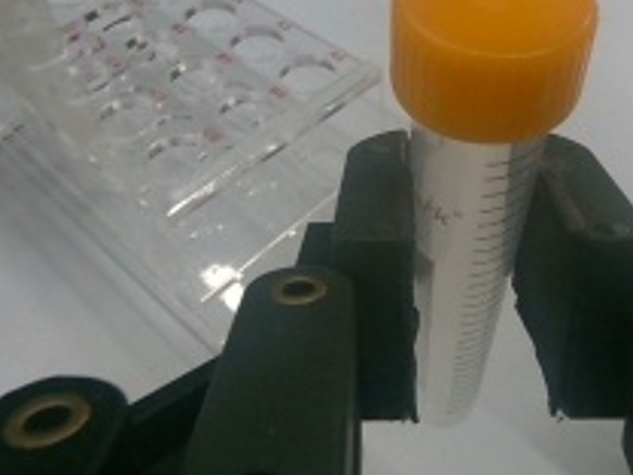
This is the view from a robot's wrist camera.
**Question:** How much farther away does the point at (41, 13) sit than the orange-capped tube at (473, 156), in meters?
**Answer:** 0.147m

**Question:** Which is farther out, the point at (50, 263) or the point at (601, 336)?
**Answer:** the point at (50, 263)

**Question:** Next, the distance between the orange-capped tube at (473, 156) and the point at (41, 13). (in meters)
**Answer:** 0.188m

